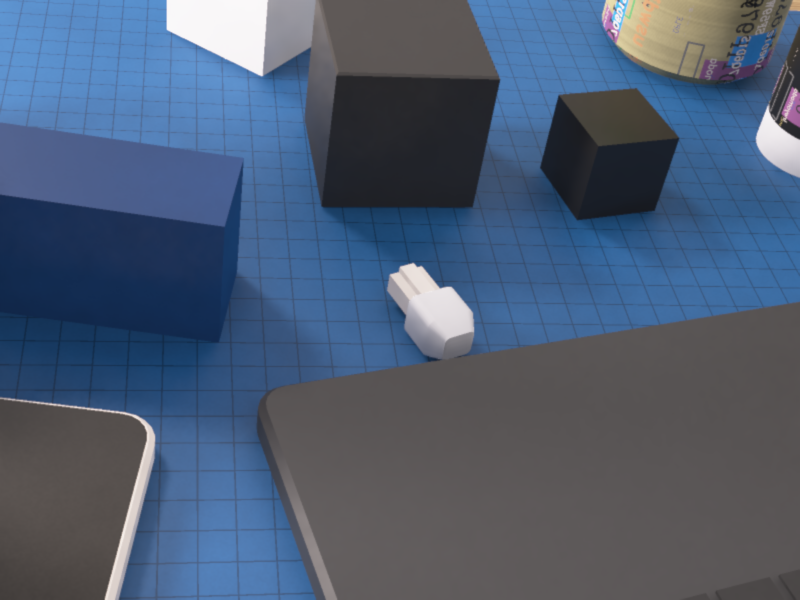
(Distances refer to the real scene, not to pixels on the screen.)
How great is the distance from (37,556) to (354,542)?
0.08 m

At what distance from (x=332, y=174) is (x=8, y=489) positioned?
0.517 ft

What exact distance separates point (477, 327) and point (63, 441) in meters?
0.13

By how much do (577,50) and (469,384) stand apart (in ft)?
0.75

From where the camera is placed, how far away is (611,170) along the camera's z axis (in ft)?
1.39

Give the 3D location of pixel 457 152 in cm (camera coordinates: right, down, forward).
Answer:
(1.9, -5.0, 41.3)

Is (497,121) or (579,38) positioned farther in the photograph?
(579,38)

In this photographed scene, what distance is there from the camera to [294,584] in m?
0.30

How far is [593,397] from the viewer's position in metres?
0.35

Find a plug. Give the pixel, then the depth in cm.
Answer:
(432, 313), 36.4 cm

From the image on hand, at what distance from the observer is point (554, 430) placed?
1.112ft

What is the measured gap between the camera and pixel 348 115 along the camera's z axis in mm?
395

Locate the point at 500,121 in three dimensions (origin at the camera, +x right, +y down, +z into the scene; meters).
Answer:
(0.039, -0.069, 0.476)

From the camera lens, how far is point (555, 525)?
31.4cm

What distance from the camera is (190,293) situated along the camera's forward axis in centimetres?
35.2

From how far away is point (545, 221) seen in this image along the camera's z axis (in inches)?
16.97

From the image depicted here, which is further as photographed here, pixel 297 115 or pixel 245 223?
pixel 297 115
